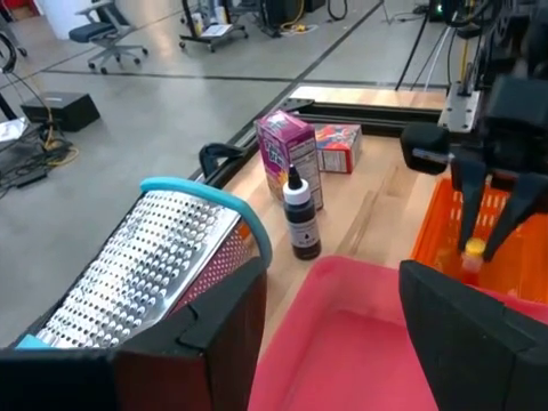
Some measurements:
3D dist the small yellow-capped bottle at <474, 254> to the spot at pixel <343, 73>:
10.2 ft
the small yellow-capped bottle at <474, 254> range from camera:
0.9 ft
straight-line distance the spot at pixel <96, 156> to the spot at pixel <440, 164>:
9.2 ft
the spot at pixel <298, 230> distance from lens:
1.3 ft
the spot at pixel <21, 91> distance from lens:
12.5 ft
camera depth of the spot at pixel <343, 73>:
10.3 ft
the spot at pixel <137, 99> depth:
11.3 ft
the spot at pixel <452, 226> camera range:
1.4 ft
